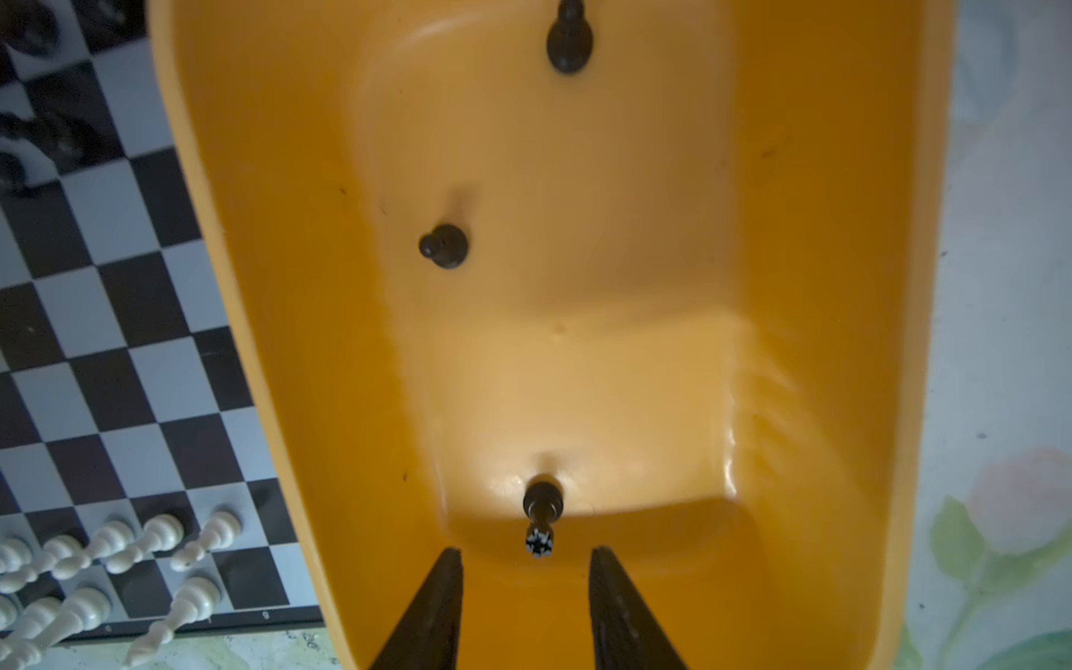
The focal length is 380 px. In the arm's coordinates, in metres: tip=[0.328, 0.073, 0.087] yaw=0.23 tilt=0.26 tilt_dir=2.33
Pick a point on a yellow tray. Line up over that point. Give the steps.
Yellow tray: at (638, 232)
Where the gripper would land: (543, 435)
Gap right in the image ≈ 0.035 m
Gap up in the image ≈ 0.079 m
Image right, in the arm's axes = (cos(yaw), sin(yaw)) = (cos(0.23), sin(0.23)) = (0.974, 0.228)
Image up, in the arm's axes = (-sin(yaw), cos(yaw)) = (-0.228, 0.974)
Move = gap right × image right + gap up × image up = 0.035 × (0.974, 0.228) + 0.079 × (-0.228, 0.974) = (0.016, 0.085) m
Goal = tip + move = (0.328, 0.073) + (0.016, 0.085) = (0.344, 0.158) m
Distance to move = √(0.016² + 0.085²) = 0.086 m
Already lined up (within 0.02 m)? 0.086 ≥ 0.02, so no
